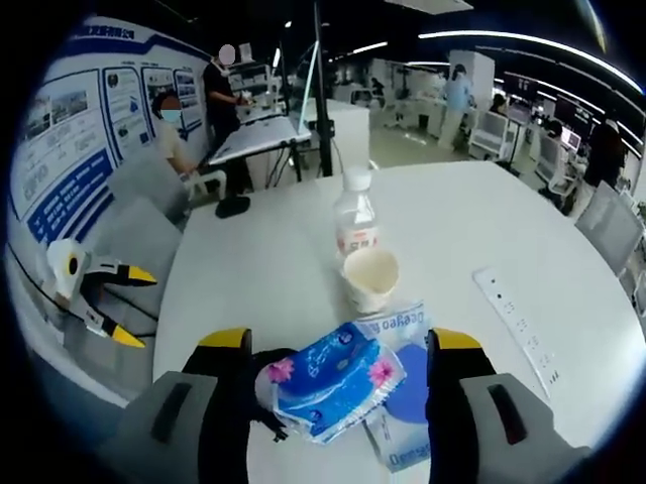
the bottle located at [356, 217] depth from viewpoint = 26 centimeters
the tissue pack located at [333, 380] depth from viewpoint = 18 centimeters
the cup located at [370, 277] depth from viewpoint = 25 centimeters
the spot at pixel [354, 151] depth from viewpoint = 198 centimeters
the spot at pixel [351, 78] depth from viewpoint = 395 centimeters
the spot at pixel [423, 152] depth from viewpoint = 287 centimeters
